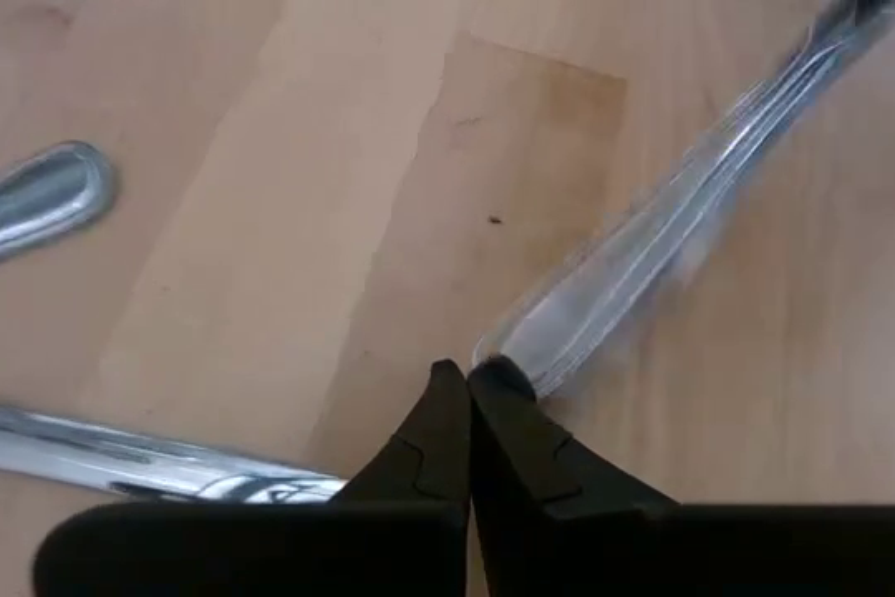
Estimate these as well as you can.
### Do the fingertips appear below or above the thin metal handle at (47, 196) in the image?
In the image, the fingertips are below the thin metal handle at (47, 196).

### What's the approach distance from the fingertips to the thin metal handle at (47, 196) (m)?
0.056 m in the pointing direction.

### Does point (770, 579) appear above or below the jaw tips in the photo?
Point (770, 579) appears below the jaw tips in the photo.

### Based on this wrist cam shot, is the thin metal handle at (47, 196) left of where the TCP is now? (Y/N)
Y.

